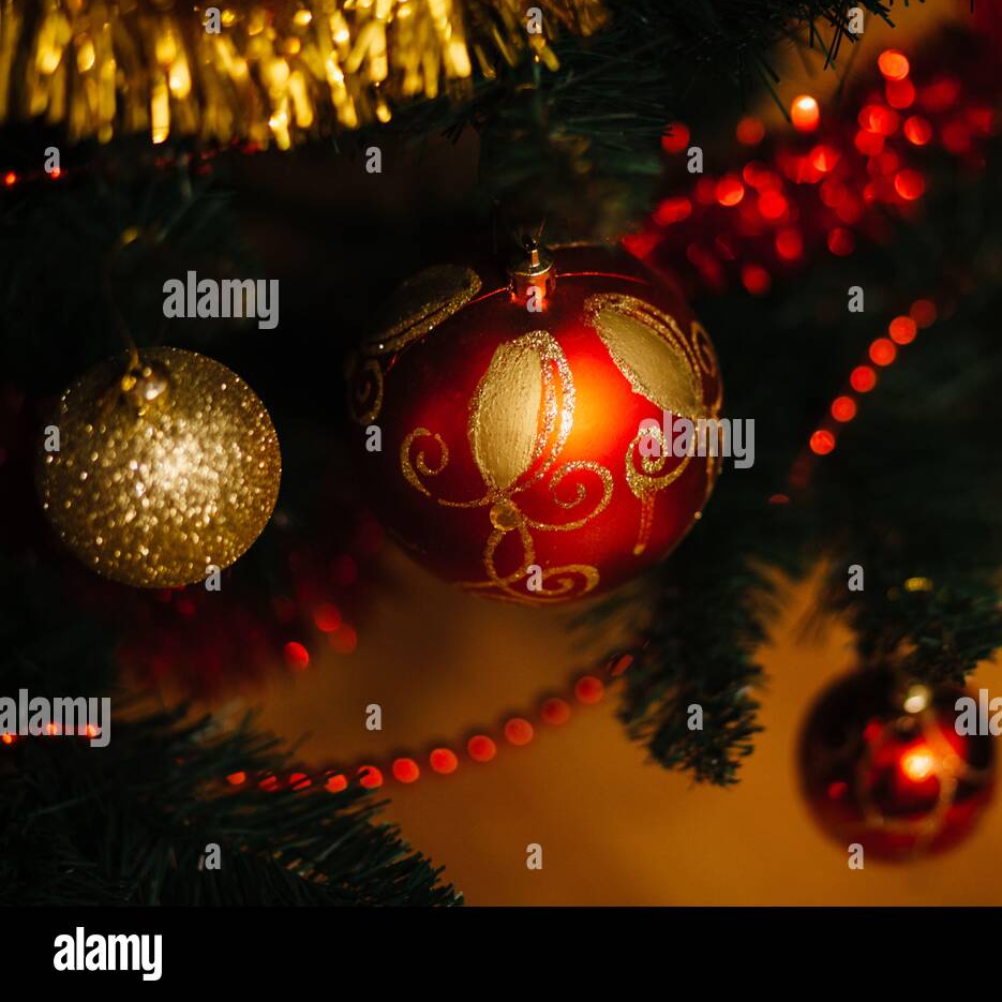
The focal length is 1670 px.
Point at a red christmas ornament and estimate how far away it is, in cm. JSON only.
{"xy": [539, 422], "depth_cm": 39.1}
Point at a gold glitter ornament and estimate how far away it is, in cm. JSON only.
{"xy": [161, 467], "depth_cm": 38.7}
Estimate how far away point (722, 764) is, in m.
0.459
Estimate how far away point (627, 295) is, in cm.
40.7
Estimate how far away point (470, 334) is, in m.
0.395
